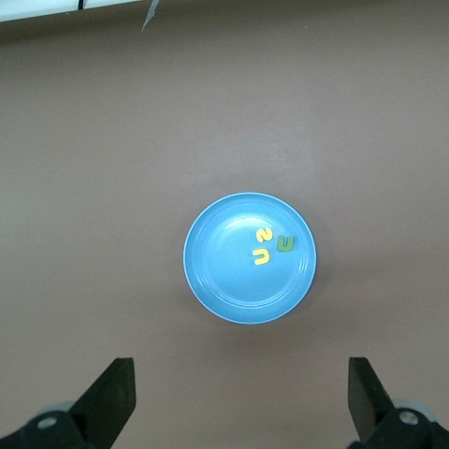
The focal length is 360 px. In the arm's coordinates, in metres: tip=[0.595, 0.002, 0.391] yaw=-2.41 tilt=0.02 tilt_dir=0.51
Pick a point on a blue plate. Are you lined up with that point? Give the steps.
Blue plate: at (249, 248)
Where the gripper would land: (264, 247)
Error right in the image ~ -0.023 m
Error up in the image ~ -0.001 m
Image right, in the arm's axes = (cos(yaw), sin(yaw)) = (cos(-2.41), sin(-2.41)) = (-0.744, -0.668)
Image up, in the arm's axes = (-sin(yaw), cos(yaw)) = (0.668, -0.744)
Move = error right * image right + error up * image up = -0.023 * (-0.744, -0.668) + (-0.001) * (0.668, -0.744) = (0.016, 0.016) m
Goal = tip + move = (0.595, 0.002) + (0.016, 0.016) = (0.611, 0.018) m
Distance to move = sqrt(0.016**2 + 0.016**2) = 0.023 m
Lined up (within 0.02 m)? 0.023 >= 0.02, so no
